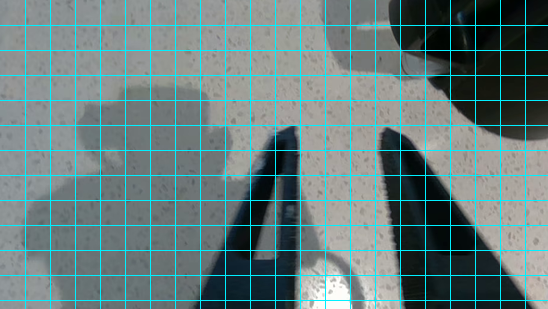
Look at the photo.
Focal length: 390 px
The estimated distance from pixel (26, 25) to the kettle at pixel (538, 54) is 30.1 cm.
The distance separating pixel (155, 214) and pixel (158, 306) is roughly 5.3 cm.
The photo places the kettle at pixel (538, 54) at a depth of 18.1 cm.
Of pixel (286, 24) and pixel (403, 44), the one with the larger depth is pixel (286, 24).
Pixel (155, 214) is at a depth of 23.5 cm.
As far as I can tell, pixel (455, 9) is 15.3 cm from the camera.
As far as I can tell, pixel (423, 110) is 25.7 cm from the camera.
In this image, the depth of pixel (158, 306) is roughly 22.5 cm.
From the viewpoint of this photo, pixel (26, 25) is 25.4 cm away.
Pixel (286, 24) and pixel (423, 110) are 11.2 cm apart.
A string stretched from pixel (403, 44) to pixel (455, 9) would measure 3.4 cm.
